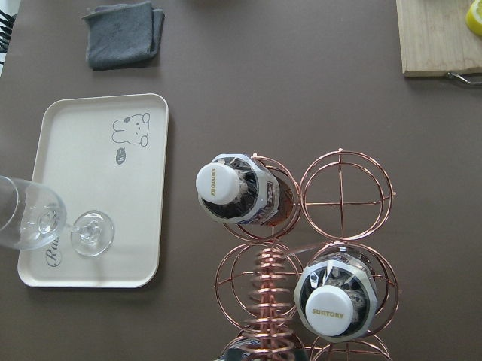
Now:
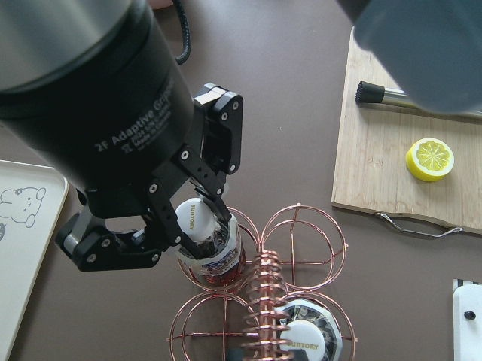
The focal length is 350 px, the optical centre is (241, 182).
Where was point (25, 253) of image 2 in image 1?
[148, 166]
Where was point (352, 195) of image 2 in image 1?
[422, 62]
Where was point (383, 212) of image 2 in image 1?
[453, 71]
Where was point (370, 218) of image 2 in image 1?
[441, 80]
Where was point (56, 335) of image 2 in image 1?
[192, 222]
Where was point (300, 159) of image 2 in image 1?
[365, 43]
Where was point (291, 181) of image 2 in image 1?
[361, 63]
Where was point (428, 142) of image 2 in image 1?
out of view
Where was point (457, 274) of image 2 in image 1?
out of view
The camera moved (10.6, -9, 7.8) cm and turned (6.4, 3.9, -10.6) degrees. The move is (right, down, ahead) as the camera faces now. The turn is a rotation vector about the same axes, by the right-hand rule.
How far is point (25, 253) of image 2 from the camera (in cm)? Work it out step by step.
Same point in image 1: (148, 166)
Lens distortion: small
Corrected for the turn = (148, 166) rotated by (-6.4, -3.9, 10.6) degrees = (123, 186)
Parallax in x = 123 - 25 = 98 px
Pixels from centre = 123 - 241 = -118 px
Depth = (focal length * move right - pixels from centre * move ahead) / parallax = (350 * 10.6 - (-118) * 7.8) / 98 = (3710 - (-920.4)) / 98 = 4630.4 / 98 = 47.2 cm
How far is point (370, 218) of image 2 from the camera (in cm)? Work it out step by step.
Same point in image 1: (441, 80)
Lens distortion: small
Corrected for the turn = (441, 80) rotated by (-6.4, -3.9, 10.6) degrees = (418, 158)
Parallax in y = 158 - 218 = -60 px
Pixels from centre = 158 - 182 = -24 px
Depth = (focal length * move down - pixels from centre * move ahead) / parallax = (350 * (-9) - (-24) * 7.8) / (-60) = (-3150 - (-187.2)) / (-60) = -2962.8 / (-60) = 49.4 cm
